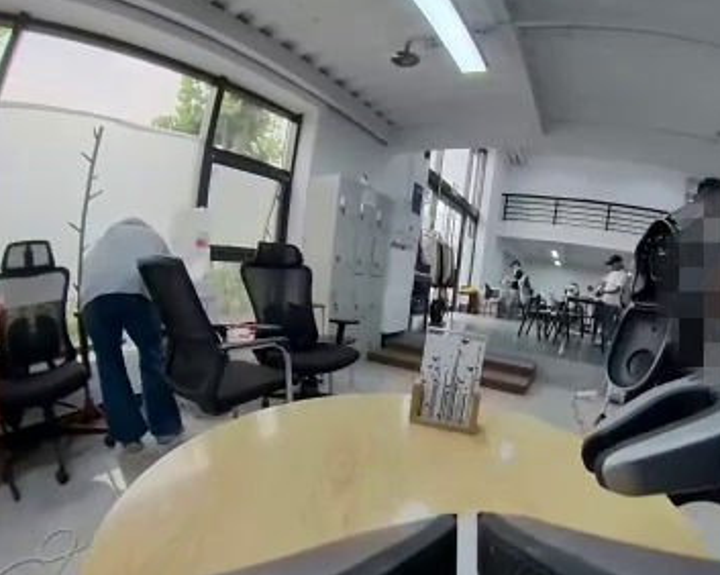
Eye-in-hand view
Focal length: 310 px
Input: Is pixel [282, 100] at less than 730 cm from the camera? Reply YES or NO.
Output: YES.
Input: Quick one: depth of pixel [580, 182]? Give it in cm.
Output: Approximately 392.3 cm.
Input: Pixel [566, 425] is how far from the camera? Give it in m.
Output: Approximately 1.843 m.
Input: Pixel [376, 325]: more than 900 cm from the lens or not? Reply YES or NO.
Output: NO.
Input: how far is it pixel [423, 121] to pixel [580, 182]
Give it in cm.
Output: Approximately 249.3 cm.
